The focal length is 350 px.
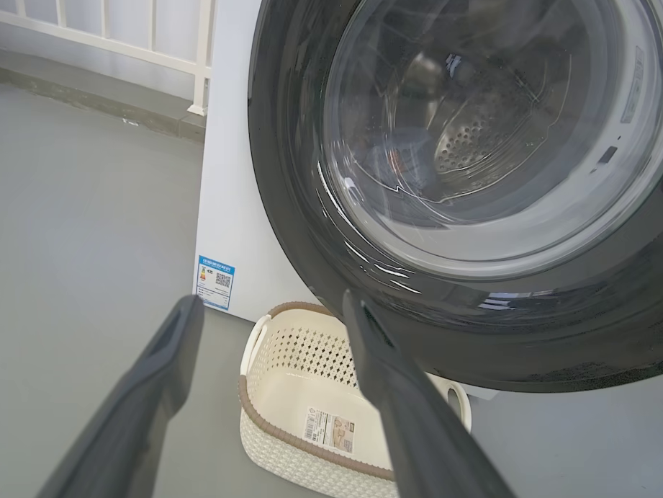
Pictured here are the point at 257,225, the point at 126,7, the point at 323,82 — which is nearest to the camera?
the point at 323,82

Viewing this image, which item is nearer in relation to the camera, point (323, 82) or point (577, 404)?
point (323, 82)

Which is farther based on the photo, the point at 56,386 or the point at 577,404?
the point at 577,404

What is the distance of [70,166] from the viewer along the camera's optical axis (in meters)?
0.824

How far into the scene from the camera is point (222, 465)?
1.461 ft

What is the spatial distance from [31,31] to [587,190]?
1.623 metres

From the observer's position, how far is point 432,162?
463 millimetres

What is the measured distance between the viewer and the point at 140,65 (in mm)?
1091

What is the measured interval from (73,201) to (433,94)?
30.88 inches

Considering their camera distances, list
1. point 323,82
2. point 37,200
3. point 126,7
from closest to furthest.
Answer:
1. point 323,82
2. point 37,200
3. point 126,7

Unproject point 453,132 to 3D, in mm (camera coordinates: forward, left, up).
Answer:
(443, -145, 141)

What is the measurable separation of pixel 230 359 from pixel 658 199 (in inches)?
22.94

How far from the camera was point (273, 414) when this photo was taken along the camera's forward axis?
52.2cm

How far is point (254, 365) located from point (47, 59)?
1.392 metres

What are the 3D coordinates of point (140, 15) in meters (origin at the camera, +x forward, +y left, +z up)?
(0.971, 0.586, 0.721)

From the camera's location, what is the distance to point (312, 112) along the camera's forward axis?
0.408m

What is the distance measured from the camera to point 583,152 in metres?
0.433

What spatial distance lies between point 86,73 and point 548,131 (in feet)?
4.537

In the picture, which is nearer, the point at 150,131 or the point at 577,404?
the point at 577,404

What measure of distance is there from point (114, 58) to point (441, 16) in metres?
1.187

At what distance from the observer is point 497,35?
0.378 meters

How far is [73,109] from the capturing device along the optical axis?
1078 mm

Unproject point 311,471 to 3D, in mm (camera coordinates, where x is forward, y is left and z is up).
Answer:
(398, 24, -251)
